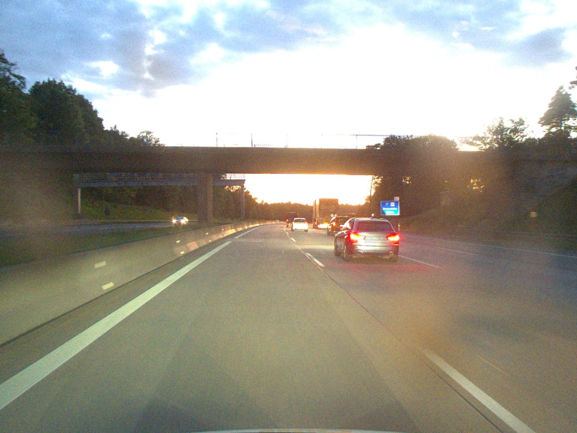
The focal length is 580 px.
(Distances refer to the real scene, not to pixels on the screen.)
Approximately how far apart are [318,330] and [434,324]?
1.74m

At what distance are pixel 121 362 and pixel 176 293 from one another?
5122 mm

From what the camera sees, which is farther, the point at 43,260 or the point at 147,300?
the point at 147,300

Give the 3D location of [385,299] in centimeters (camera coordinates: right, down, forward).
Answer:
(176, 143, 1059)

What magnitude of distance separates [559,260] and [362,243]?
8.06 meters

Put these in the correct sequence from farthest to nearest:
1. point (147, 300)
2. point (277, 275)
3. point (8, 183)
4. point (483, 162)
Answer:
point (8, 183) > point (483, 162) > point (277, 275) > point (147, 300)

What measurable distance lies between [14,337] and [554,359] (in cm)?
613

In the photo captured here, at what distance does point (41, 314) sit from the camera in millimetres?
7776

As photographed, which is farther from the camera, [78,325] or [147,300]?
[147,300]

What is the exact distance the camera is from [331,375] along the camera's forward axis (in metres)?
5.53

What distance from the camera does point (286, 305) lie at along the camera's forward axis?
32.0 feet

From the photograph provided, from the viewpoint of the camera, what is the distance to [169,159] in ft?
147

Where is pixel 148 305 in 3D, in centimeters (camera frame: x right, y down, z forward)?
(-230, 139, 950)

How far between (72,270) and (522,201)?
41039 millimetres

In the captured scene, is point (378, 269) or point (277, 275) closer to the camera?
point (277, 275)

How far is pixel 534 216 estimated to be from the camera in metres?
38.1

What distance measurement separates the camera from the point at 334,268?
54.4 ft

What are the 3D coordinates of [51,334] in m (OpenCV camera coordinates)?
(-2.92, 1.38, 7.10)

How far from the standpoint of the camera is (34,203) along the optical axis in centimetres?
7868

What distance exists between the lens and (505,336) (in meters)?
7.44

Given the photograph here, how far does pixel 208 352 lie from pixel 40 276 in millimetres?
3258

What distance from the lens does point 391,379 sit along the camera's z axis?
548 centimetres

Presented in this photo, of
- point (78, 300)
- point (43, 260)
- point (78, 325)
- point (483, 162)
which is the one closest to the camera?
point (78, 325)
